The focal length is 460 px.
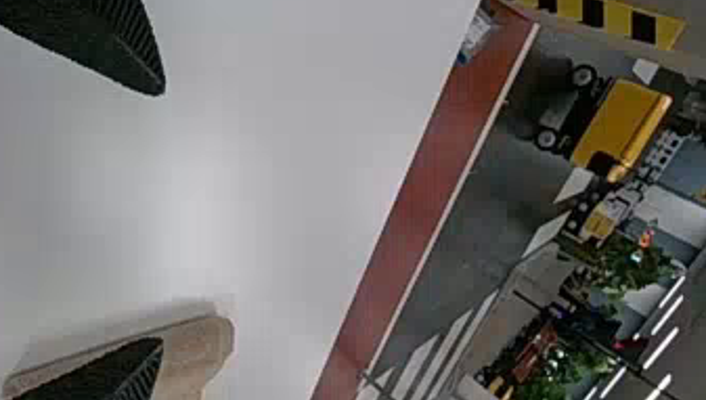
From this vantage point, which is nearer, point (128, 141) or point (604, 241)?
point (128, 141)

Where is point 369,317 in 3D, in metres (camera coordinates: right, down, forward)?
(0.114, 0.809, 3.102)

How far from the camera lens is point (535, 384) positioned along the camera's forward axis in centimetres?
862.1

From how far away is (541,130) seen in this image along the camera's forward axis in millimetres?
3830

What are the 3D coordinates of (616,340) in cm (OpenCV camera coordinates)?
(449.4, 239.5, 764.5)

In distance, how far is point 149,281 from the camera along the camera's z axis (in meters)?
0.327

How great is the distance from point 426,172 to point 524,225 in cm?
292.7

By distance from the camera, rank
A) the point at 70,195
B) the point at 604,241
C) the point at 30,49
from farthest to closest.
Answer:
the point at 604,241 > the point at 70,195 > the point at 30,49

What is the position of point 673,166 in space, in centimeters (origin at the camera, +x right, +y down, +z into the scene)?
(725.1, -75.7, 1029.6)

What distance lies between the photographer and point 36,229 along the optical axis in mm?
245

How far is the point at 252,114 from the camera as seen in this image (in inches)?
12.64

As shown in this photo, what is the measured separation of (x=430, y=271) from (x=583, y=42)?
83.22 inches

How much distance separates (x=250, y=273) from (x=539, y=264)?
7461 millimetres

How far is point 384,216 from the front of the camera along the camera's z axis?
55.8 cm

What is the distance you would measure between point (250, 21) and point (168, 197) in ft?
0.412

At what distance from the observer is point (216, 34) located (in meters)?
0.269

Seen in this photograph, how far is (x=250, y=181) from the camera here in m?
0.354

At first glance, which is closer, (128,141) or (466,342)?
(128,141)

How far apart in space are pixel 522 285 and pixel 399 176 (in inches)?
275.21

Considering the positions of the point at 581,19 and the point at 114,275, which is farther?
the point at 581,19

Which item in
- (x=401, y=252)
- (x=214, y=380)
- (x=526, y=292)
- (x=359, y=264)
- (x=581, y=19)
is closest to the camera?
(x=214, y=380)

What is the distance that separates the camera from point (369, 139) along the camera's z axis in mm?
449

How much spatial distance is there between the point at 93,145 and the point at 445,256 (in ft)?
11.449
